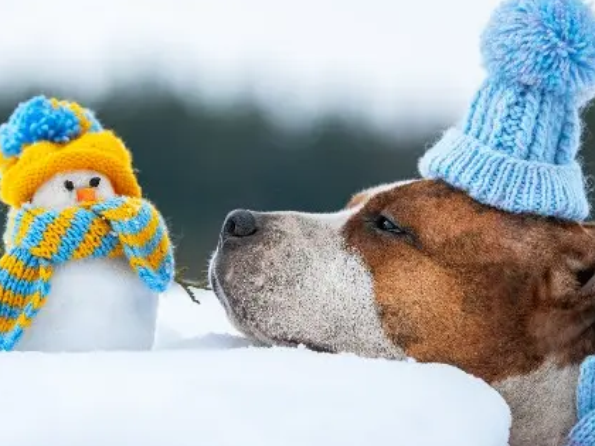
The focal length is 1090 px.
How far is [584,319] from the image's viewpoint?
8.62 ft

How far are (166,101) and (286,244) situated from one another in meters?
17.4

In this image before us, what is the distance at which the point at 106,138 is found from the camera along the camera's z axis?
283 centimetres

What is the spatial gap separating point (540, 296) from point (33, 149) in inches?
51.2

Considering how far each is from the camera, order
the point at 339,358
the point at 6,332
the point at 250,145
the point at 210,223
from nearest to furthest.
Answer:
the point at 339,358
the point at 6,332
the point at 210,223
the point at 250,145

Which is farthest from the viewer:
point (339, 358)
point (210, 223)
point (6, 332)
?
point (210, 223)

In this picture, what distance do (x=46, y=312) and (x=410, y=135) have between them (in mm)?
16697

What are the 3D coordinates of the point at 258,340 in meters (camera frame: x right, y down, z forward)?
(-0.09, 0.28, 2.63)

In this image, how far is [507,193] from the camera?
8.51ft

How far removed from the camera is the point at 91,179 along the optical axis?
108 inches

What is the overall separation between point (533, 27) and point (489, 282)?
23.9 inches

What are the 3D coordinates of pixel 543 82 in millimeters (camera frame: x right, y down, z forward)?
(581, -331, 2584)

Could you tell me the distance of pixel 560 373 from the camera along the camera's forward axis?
2592 millimetres

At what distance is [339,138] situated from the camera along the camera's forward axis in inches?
761

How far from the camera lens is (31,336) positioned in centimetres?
259

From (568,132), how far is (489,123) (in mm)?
191

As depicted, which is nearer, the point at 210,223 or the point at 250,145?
the point at 210,223

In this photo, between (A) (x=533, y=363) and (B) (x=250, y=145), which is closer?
(A) (x=533, y=363)

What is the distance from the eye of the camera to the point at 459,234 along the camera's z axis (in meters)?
2.62

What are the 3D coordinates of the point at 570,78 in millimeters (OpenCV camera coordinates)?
(643, -341, 2581)

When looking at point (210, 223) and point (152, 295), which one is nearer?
point (152, 295)

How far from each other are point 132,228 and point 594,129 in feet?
64.5

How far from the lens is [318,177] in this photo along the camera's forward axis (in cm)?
1905
